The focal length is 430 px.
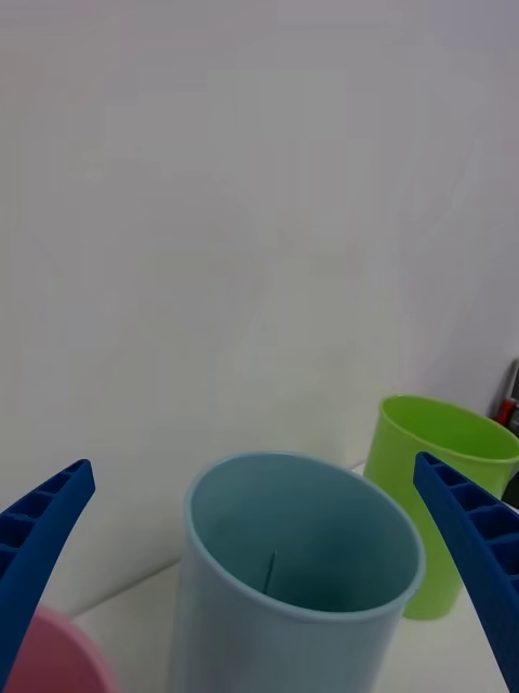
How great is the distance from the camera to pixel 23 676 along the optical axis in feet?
0.651

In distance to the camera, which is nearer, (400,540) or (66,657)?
(66,657)

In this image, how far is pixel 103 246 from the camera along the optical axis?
1.085 feet

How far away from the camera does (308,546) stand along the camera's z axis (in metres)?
0.378

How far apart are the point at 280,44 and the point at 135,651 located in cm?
58.7

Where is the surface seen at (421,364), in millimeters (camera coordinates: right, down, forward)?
(318, 30, 827)

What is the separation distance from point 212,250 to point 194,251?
0.021 meters

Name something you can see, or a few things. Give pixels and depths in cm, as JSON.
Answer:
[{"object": "light blue bin", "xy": [297, 573], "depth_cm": 38.7}]

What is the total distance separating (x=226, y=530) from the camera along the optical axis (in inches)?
14.10

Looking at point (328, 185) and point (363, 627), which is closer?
point (363, 627)

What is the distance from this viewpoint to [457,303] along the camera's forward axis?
85.7cm

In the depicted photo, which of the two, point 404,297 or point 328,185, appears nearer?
point 328,185

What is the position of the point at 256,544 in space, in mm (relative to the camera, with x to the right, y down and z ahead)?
(-1, 175, 381)

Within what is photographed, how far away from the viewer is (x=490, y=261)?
0.907 meters

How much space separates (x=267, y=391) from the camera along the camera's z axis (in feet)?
1.719

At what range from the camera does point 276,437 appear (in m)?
0.570

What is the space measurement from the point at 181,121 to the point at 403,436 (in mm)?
381

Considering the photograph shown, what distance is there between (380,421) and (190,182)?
0.340 m
